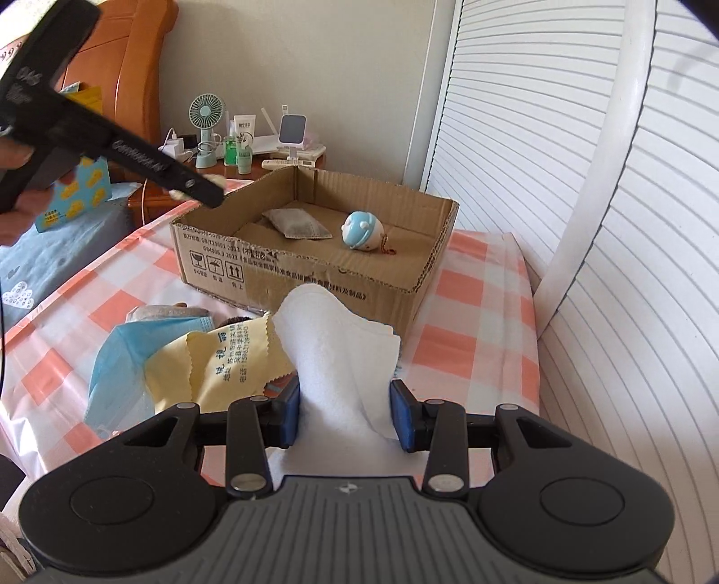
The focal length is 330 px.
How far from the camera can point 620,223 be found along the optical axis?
0.822 feet

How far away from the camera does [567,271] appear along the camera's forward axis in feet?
1.113

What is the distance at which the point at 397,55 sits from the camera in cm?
79.9

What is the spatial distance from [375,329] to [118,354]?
0.650ft

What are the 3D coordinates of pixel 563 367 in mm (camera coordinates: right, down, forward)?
(263, 71, 342)

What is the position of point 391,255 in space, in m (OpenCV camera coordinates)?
(0.053, -0.065, 0.399)

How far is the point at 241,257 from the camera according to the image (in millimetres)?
284

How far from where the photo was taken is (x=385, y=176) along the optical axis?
107.8cm

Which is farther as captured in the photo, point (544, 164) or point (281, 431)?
point (544, 164)

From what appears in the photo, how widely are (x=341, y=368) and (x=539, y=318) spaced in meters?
0.371

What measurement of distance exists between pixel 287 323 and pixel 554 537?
0.444ft

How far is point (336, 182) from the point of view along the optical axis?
0.469 m

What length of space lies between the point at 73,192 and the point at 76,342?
23.05 inches

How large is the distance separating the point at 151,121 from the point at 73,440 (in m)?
0.901

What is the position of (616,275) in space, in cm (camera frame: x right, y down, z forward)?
(27.7, -3.5, 26.2)

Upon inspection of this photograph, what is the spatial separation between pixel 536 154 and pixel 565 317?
0.934 feet

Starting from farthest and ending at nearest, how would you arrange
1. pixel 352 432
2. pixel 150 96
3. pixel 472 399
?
pixel 150 96, pixel 472 399, pixel 352 432

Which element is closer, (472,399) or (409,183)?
(472,399)

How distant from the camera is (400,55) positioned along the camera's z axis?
79.7 cm

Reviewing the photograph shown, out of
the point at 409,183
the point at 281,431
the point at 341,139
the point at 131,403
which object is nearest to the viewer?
the point at 281,431

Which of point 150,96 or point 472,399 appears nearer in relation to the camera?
point 472,399

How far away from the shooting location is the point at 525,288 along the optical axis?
40.8cm

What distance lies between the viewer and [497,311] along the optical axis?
1.183 feet
